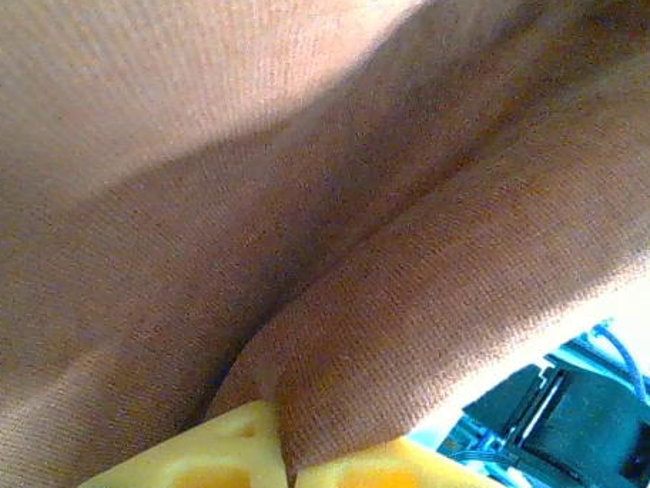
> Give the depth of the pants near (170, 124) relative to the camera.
87 millimetres
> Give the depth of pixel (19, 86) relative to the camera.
65 millimetres
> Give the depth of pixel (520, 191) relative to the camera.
88 millimetres
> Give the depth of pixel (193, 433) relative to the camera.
78 millimetres
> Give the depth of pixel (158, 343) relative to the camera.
104 millimetres
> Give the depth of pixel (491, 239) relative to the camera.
85 millimetres
